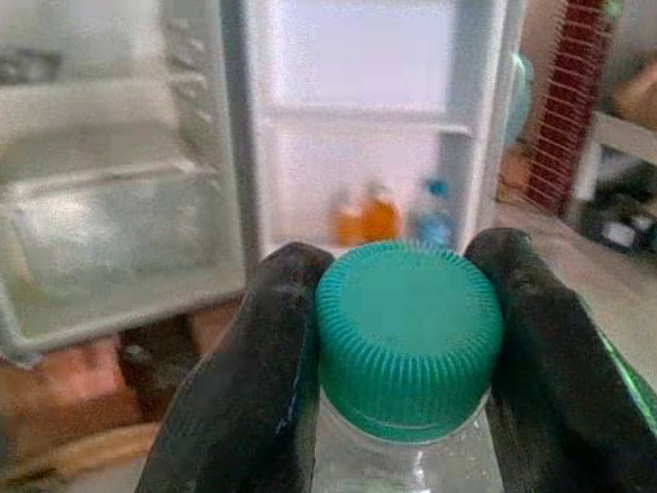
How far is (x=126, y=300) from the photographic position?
92.2 cm

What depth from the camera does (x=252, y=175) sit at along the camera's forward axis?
3.014ft

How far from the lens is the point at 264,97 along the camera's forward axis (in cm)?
83.5

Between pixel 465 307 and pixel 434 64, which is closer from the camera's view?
pixel 465 307

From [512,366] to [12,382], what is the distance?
1076 mm

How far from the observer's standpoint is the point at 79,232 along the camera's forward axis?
0.850 meters

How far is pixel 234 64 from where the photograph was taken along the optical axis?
32.71 inches

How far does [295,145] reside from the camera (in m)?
0.869

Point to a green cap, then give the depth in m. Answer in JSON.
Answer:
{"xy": [404, 334], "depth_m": 0.077}

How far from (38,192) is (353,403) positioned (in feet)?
2.778

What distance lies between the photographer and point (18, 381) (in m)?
0.959

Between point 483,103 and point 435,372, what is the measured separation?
76.5 cm

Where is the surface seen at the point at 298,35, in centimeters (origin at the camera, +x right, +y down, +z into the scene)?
(-4.5, -31.7, 79.6)

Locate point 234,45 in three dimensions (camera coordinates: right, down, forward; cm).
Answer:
(-14.3, -30.8, 81.6)

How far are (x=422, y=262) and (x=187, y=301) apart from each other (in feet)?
3.040

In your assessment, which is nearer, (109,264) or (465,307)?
(465,307)

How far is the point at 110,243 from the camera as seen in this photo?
0.876 m

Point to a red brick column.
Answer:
(583, 67)
